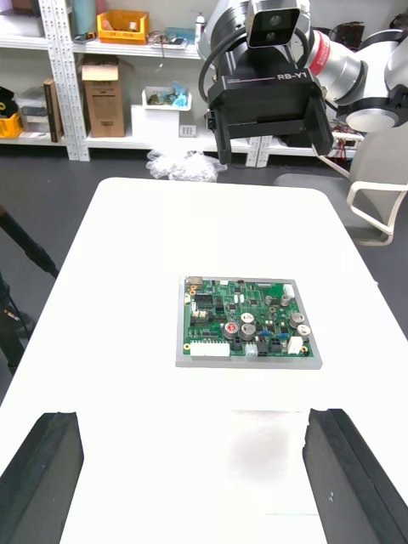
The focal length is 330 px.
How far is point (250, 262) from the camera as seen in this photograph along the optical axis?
81.8 cm

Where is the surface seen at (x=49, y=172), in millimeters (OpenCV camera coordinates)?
(-1094, -715, 2397)

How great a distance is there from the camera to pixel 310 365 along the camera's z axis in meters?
0.442

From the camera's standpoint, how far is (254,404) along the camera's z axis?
1.796ft

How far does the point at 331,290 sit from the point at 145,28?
2.186 m

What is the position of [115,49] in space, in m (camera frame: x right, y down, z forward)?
(-0.542, -1.398, 2.082)

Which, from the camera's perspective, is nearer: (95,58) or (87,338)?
(87,338)

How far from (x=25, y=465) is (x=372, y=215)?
5.170ft

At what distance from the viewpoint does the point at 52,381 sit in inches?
21.66

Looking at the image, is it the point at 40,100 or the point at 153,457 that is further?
the point at 40,100

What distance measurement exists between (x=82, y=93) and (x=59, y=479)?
2.671 meters

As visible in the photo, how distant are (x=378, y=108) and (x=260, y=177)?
2.137 m

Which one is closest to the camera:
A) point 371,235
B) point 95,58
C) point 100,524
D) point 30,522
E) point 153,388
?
point 30,522

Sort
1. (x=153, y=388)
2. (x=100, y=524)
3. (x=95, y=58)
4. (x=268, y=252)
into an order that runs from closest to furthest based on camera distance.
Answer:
(x=100, y=524) → (x=153, y=388) → (x=268, y=252) → (x=95, y=58)

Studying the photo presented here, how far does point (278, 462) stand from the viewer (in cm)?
48.3

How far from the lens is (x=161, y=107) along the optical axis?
92.46 inches

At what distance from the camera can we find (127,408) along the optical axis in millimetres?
527

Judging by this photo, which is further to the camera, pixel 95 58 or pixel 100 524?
pixel 95 58

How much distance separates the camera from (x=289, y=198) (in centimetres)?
107.8

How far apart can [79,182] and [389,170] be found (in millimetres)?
1896

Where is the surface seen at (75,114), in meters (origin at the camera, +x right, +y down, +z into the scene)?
(-0.876, -1.092, 2.304)

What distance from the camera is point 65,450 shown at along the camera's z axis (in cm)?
8.9

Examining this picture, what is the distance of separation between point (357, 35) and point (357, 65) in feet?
8.395
